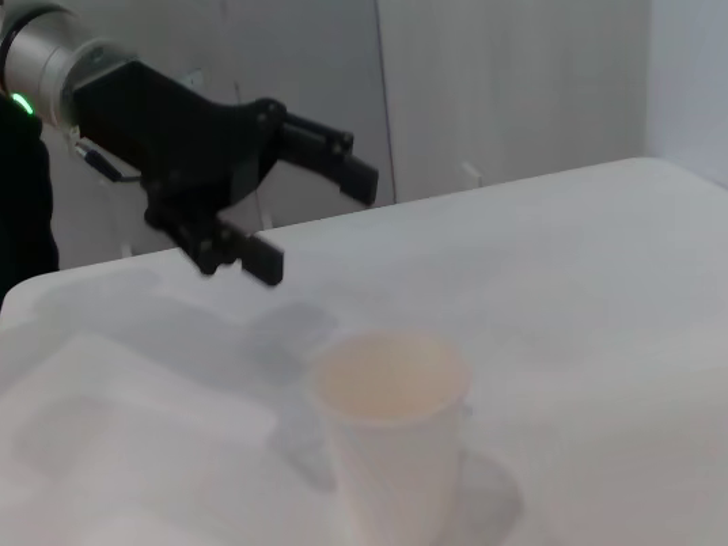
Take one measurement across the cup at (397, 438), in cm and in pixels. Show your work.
Actual span ~ 6.0 cm
Edge pixels: (328, 438), (461, 438)
Span in the image = 461 - 328 = 133 px
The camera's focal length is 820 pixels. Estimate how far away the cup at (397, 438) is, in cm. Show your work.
Depth = focal length * actual span / span in the image = 820 * 6.0 / 133 = 37.0 cm
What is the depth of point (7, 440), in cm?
48.3
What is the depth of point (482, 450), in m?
0.44
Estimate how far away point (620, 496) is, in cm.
40.5
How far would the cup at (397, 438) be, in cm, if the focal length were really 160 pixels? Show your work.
Depth = focal length * actual span / span in the image = 160 * 6.0 / 133 = 7.2 cm
